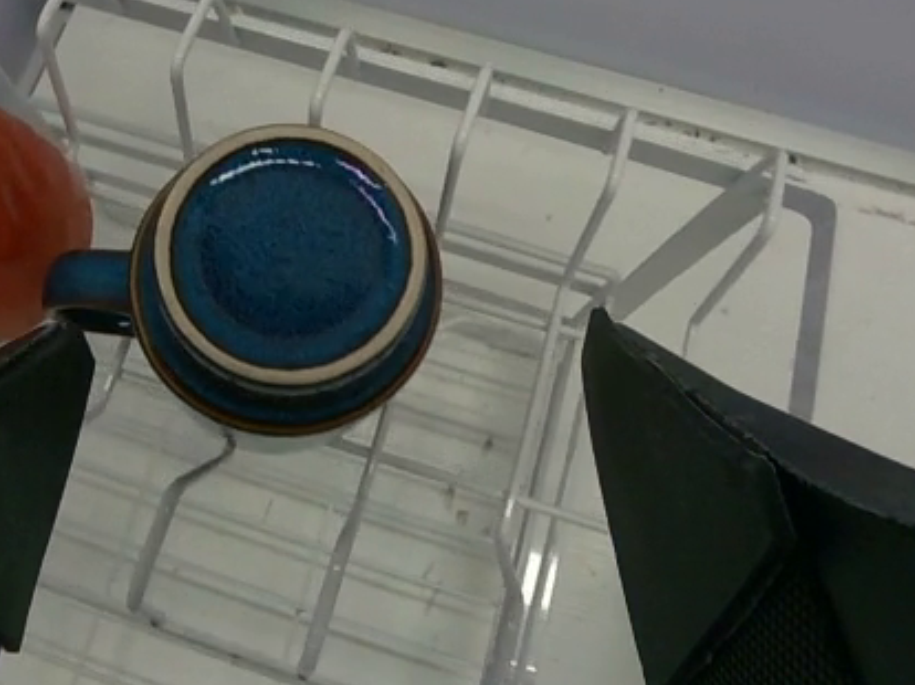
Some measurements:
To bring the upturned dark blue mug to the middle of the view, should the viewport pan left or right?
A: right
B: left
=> B
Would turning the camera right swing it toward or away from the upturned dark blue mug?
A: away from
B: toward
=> A
